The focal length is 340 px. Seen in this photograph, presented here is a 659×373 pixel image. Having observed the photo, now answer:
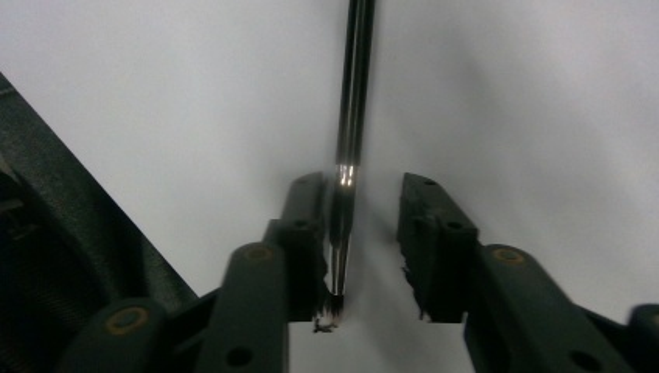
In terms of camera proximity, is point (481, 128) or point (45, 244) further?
point (45, 244)

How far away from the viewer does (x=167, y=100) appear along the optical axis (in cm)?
10.5

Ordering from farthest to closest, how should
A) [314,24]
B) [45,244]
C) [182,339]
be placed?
[45,244], [314,24], [182,339]

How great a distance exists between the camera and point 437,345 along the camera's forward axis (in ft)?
0.383

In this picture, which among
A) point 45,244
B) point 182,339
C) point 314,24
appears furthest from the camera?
point 45,244

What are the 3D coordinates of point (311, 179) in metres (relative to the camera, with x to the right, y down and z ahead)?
(-0.005, -0.002, 0.105)

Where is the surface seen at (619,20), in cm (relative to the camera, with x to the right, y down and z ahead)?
(8.6, -4.9, 10.0)

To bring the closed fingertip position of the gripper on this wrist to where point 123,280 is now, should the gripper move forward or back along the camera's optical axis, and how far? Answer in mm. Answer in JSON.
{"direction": "forward", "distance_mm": 47}

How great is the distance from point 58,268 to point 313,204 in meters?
0.129

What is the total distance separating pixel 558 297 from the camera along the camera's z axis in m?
0.055

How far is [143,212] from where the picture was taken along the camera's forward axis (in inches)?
4.36

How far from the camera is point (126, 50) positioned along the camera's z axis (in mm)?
102

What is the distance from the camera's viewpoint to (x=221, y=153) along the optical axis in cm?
10.7

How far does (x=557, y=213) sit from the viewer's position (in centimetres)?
10.9

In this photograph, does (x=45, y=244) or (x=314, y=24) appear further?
(x=45, y=244)

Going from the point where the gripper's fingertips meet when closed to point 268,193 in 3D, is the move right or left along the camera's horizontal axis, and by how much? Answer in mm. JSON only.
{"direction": "left", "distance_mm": 28}

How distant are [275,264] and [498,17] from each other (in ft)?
0.313

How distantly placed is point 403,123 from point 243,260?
0.211 feet

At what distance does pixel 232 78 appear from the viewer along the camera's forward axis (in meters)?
0.103

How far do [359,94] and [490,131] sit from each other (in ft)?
0.140

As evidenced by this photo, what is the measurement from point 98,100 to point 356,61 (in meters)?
0.081

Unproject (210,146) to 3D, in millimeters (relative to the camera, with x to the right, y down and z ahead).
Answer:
(-37, -12, 107)

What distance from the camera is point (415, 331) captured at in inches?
4.57

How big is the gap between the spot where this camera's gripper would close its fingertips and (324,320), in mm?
41

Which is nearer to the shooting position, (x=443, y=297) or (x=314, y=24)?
(x=443, y=297)

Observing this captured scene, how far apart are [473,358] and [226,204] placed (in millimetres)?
81

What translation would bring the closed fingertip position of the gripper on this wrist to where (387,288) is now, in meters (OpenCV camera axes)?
(0.011, 0.028, 0.002)
